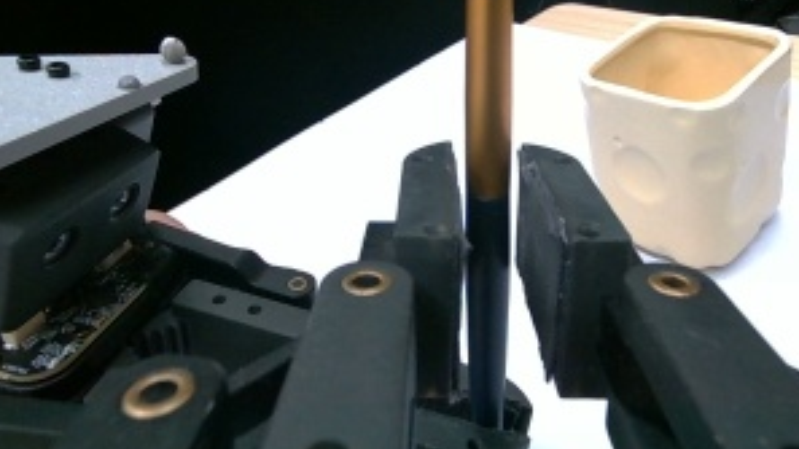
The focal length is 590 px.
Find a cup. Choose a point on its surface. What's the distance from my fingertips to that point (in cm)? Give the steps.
Where the fingertips would meet: at (483, 188), depth ≈ 11.2 cm
Cup: at (687, 202), depth ≈ 28.4 cm
Forward = object depth - fingertip depth = 28.4 - 11.2 = 17.2 cm
Right of the fingertips ≈ 11.3 cm
Down from the fingertips ≈ 1.7 cm
Straight-line distance = √(forward² + right² + down²) = √(17.2² + 11.3² + 1.7²) = 20.6 cm
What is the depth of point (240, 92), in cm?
119.3
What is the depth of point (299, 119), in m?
1.309
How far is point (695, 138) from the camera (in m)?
0.261
